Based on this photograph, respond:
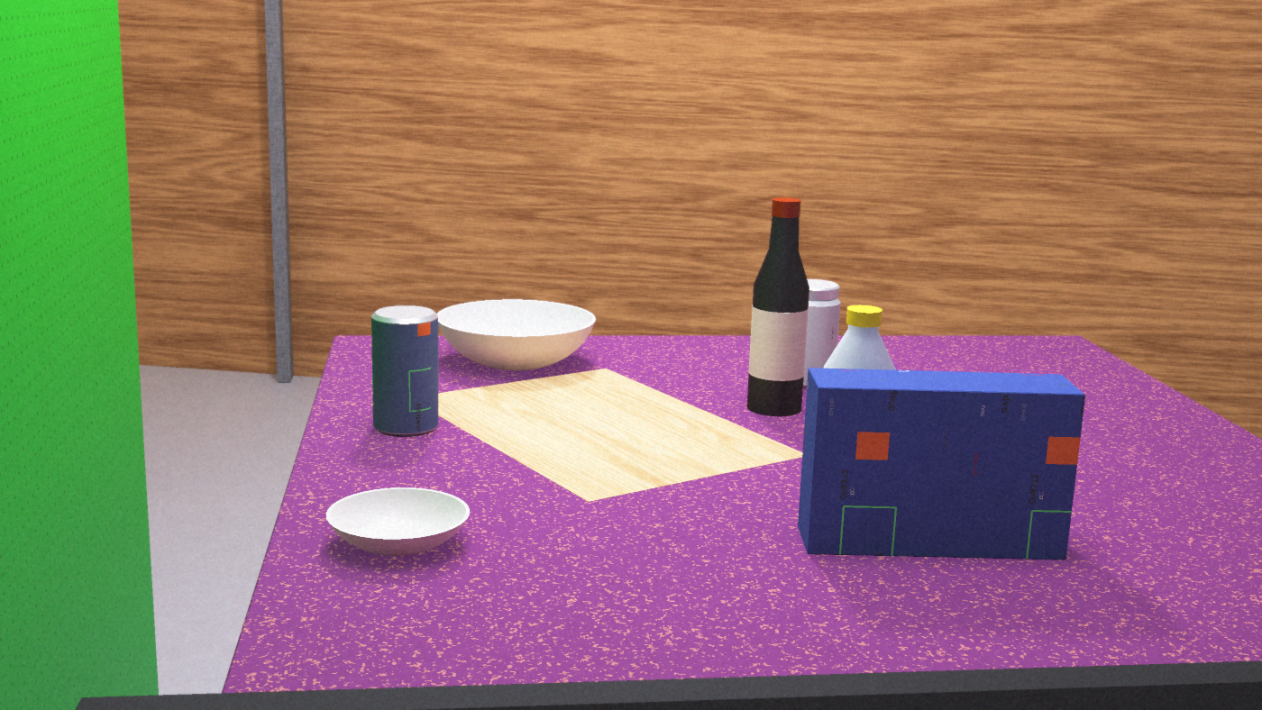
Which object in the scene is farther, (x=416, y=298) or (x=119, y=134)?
(x=416, y=298)

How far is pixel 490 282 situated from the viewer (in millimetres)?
4518

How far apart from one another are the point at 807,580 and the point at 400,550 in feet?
1.05

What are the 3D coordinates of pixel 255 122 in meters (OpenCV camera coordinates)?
(-1.194, -0.741, 4.494)

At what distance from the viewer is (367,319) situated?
4.61 m

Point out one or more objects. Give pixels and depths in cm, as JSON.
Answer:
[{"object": "bowl", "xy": [397, 520], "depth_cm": 118.4}]

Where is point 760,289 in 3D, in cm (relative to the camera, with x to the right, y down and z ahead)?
(13.8, -7.0, 150.3)

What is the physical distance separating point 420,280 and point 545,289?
41.1cm

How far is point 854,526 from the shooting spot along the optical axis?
1.15 m

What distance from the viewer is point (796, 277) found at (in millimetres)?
1495

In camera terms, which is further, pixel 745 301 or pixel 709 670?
pixel 745 301

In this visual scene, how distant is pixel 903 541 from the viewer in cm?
115.5

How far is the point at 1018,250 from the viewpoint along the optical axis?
4262 mm

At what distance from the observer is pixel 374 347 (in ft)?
4.61

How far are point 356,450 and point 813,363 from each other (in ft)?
1.78

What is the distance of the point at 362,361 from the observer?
5.539 feet

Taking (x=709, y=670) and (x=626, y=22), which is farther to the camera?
(x=626, y=22)

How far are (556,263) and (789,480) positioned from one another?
10.477 ft
